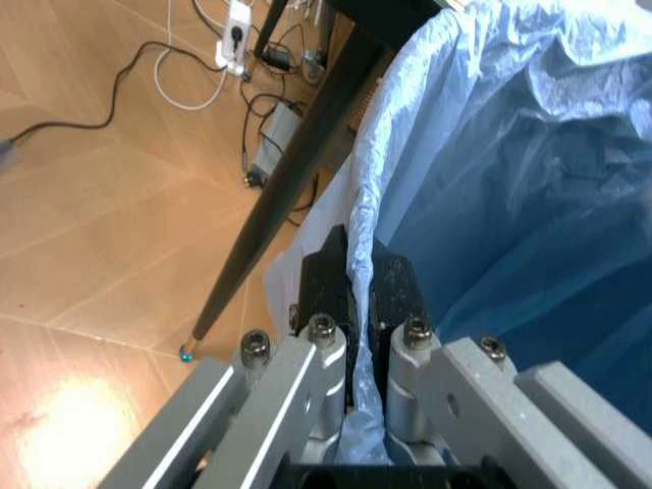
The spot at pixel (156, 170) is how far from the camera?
Somewhere near 898 mm.
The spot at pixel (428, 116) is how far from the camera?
Somewhere near 143 mm.
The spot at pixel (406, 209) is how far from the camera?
Somewhere near 178 mm.
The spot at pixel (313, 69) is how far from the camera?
Somewhere near 1297 mm.
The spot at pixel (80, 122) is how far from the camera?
Somewhere near 843 mm.
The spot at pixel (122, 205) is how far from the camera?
Somewhere near 823 mm.
